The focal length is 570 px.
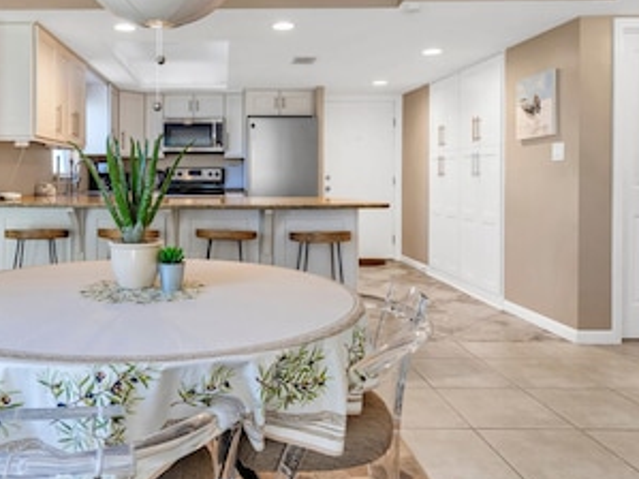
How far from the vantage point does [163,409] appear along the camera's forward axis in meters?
1.17

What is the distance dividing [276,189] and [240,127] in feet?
2.85

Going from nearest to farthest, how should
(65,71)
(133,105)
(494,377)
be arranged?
1. (494,377)
2. (65,71)
3. (133,105)

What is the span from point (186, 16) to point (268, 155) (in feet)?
17.4

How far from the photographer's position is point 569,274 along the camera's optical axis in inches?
164

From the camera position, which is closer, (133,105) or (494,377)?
(494,377)

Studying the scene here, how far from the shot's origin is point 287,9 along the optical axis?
11.5ft

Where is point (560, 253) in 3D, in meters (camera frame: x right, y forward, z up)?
(1.59, 4.25, -0.05)

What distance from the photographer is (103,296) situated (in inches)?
63.7

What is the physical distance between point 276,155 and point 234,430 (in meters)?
5.59

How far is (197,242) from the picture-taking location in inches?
152

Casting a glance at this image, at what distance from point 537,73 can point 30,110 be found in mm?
3650

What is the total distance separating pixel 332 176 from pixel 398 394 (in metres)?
5.42

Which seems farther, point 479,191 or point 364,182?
point 364,182

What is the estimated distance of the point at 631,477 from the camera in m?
2.45

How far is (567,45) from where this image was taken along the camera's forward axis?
4025 mm

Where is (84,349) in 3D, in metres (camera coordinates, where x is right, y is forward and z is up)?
(-0.49, 1.16, -0.22)

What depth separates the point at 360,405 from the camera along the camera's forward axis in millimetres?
1694

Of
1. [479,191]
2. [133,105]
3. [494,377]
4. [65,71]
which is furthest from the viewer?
[133,105]

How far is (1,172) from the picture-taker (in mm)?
3888

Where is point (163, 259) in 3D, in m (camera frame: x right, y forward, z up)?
(-0.48, 1.70, -0.05)

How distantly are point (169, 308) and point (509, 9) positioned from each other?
3.11 metres

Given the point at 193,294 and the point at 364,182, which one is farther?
the point at 364,182
